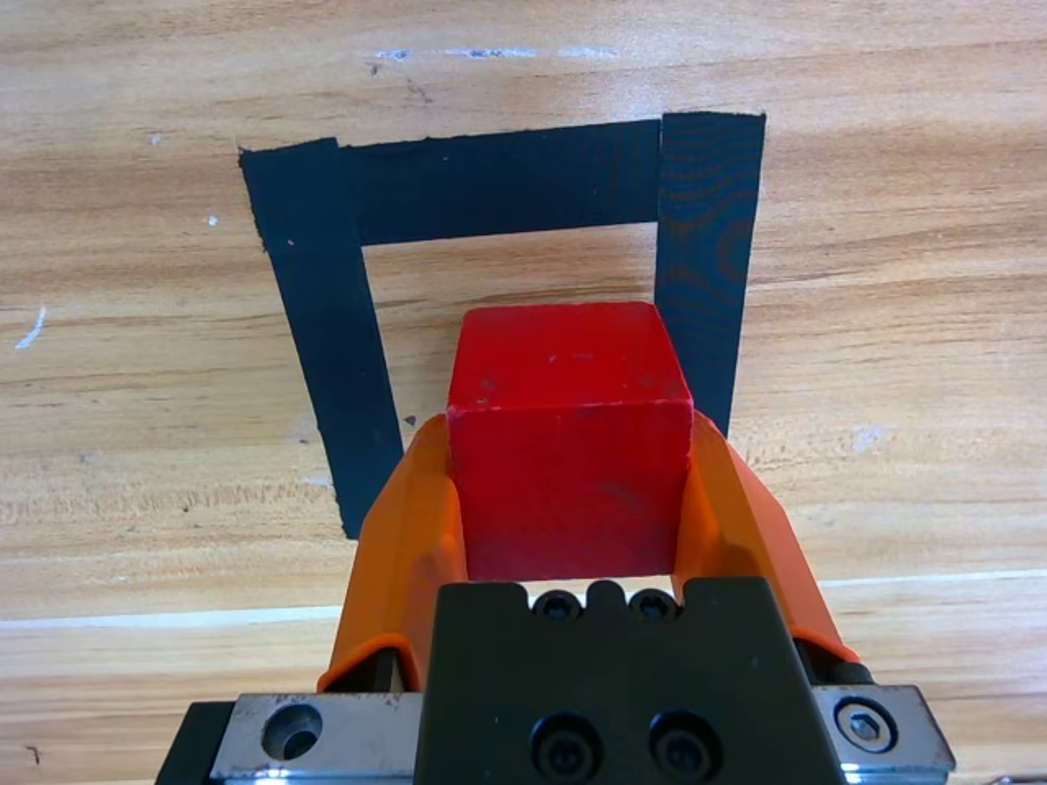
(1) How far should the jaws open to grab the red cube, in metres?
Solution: 0.039
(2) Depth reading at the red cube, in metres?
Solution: 0.103
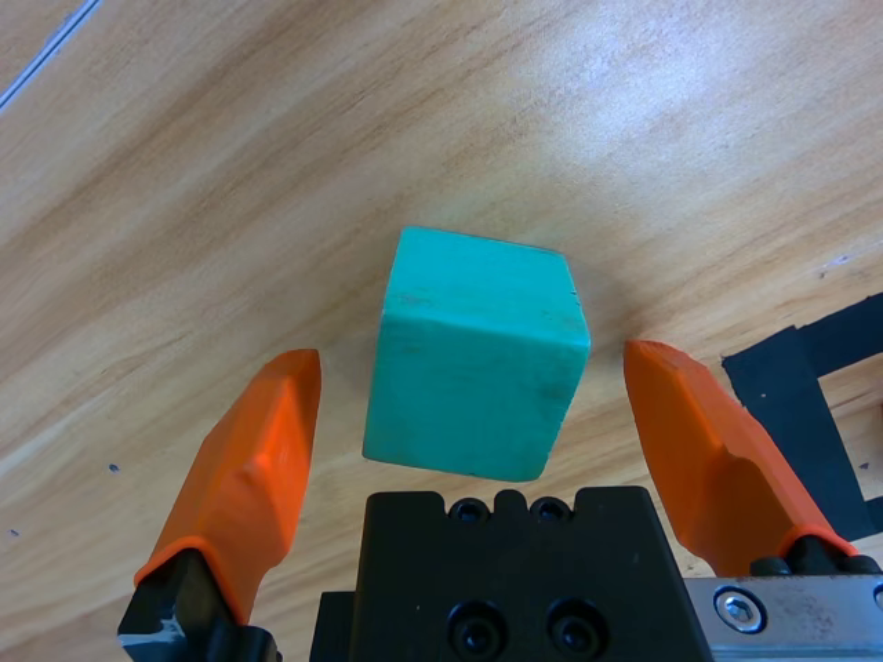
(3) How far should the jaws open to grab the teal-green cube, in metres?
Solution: 0.039
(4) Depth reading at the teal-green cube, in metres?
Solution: 0.102
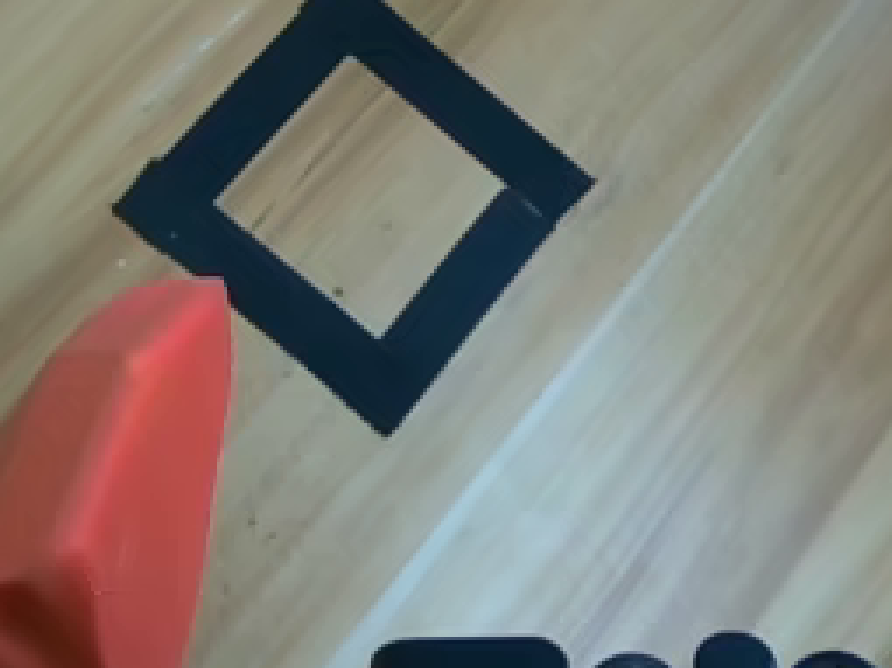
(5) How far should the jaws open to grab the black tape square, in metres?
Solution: 0.101
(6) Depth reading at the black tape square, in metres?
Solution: 0.423
